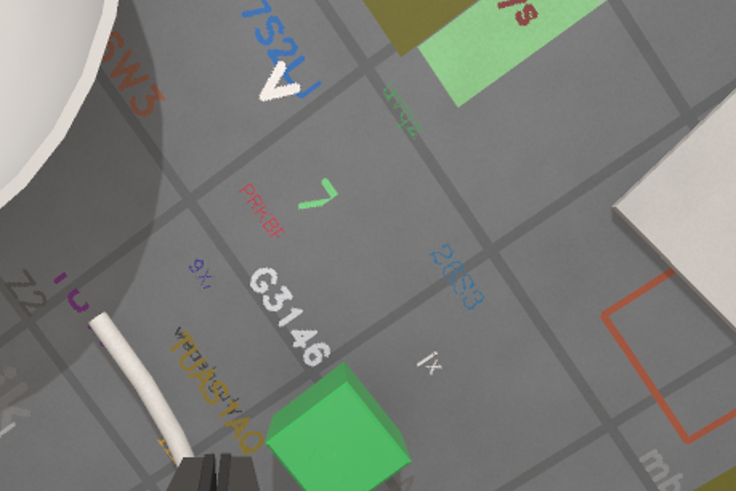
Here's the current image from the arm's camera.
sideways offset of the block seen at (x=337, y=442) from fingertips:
2.6 centimetres right.
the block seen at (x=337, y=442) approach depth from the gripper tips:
3.3 centimetres.
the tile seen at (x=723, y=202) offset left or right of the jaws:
12.4 centimetres right.
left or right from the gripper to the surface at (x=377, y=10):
Right.
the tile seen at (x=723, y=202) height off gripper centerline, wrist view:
4.3 centimetres up.
